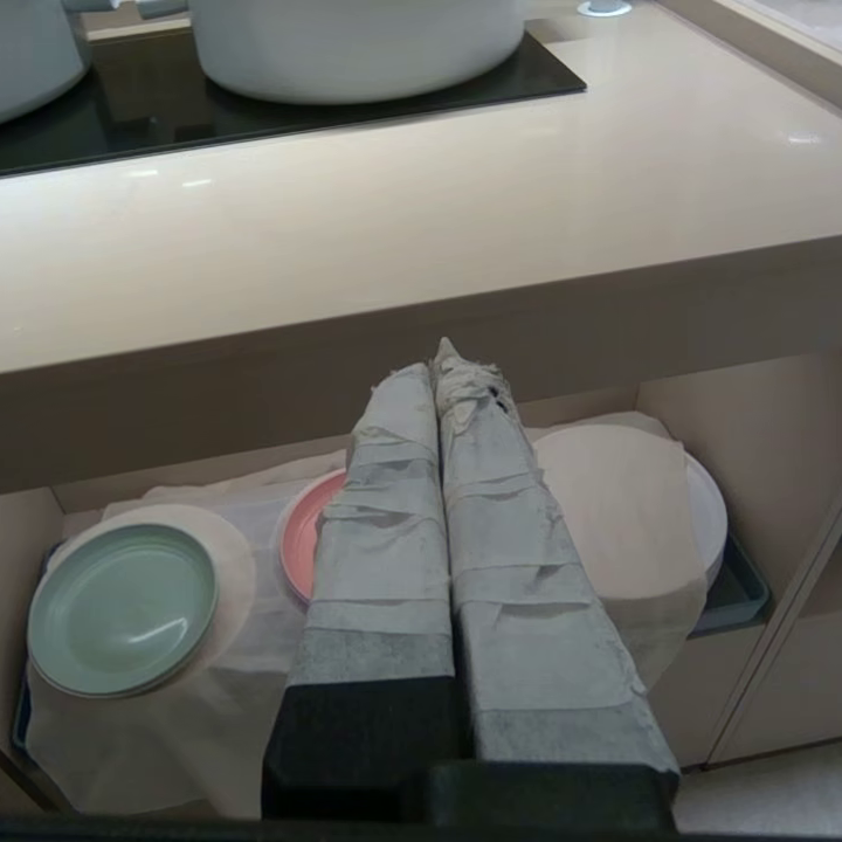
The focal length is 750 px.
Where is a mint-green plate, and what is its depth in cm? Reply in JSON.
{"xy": [128, 598], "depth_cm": 76.4}
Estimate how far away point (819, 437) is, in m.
0.65
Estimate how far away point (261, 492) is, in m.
0.89
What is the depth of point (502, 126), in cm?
58.1
